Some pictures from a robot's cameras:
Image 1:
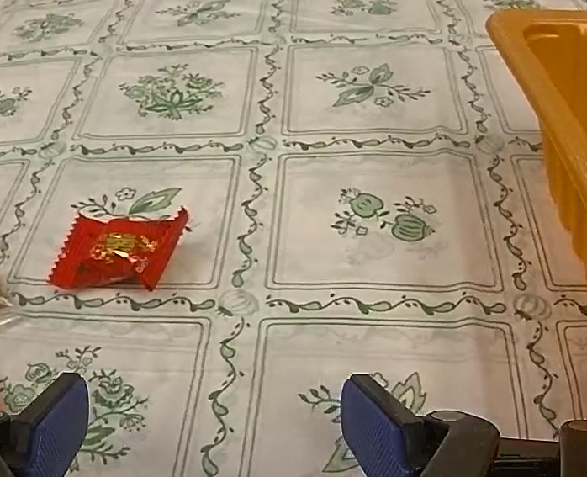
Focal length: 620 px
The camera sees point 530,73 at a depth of 19 cm.
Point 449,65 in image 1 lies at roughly 31 cm from the camera.
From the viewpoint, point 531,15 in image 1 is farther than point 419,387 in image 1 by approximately 3 cm.
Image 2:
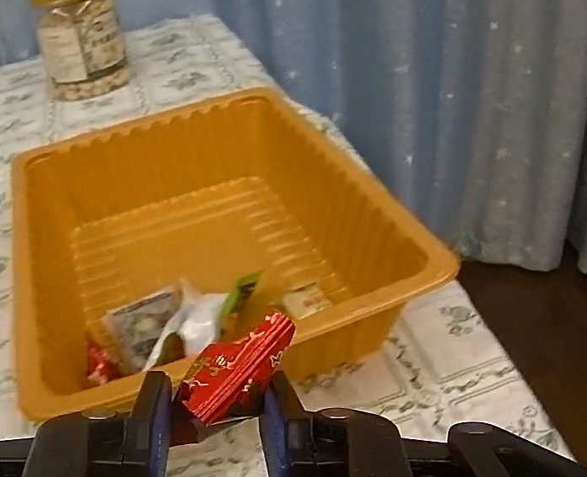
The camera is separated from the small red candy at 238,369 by 13 cm.
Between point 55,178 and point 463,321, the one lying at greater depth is point 55,178.
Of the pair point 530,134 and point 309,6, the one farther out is point 530,134.
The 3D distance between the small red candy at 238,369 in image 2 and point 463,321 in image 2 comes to 26 cm.
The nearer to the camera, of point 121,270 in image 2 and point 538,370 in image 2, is point 121,270 in image 2.
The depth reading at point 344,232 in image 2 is 39 cm.
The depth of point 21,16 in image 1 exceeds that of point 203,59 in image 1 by 6 cm.
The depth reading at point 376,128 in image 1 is 28 cm.
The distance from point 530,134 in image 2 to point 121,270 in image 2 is 113 cm.
